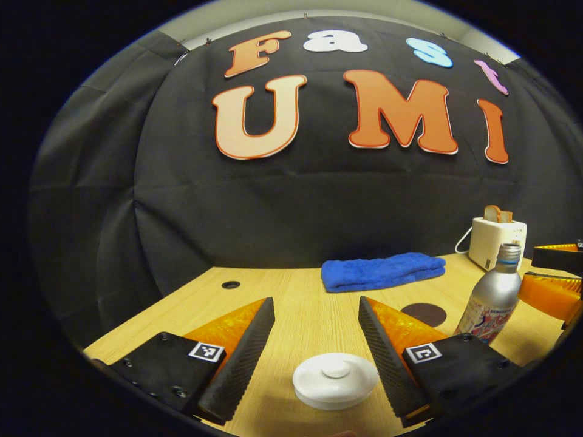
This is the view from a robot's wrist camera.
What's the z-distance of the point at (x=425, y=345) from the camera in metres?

0.054 m.

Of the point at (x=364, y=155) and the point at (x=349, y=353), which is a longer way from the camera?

The point at (x=364, y=155).

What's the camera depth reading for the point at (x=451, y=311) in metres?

0.235 m.

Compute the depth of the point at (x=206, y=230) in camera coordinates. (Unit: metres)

0.625 m.

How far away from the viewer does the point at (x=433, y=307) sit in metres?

0.271 m.

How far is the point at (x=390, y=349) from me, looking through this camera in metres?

0.063 m.

